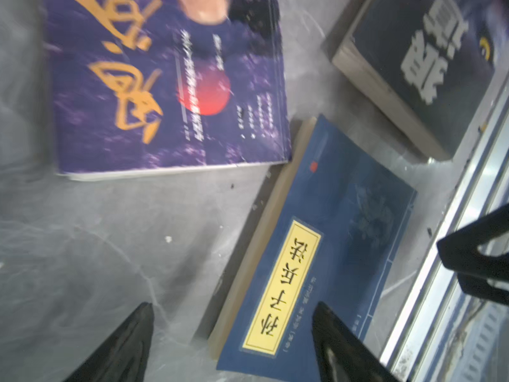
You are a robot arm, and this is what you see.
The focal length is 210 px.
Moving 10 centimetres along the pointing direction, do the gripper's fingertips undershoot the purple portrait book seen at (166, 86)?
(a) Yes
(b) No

(b)

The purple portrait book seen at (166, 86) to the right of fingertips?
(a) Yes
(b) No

(b)

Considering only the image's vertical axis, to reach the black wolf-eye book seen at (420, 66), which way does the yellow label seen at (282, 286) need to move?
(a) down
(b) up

(b)

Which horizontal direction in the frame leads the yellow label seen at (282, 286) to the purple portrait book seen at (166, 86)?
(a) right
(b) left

(b)

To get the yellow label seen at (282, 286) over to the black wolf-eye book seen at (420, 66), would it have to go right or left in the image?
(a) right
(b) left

(a)

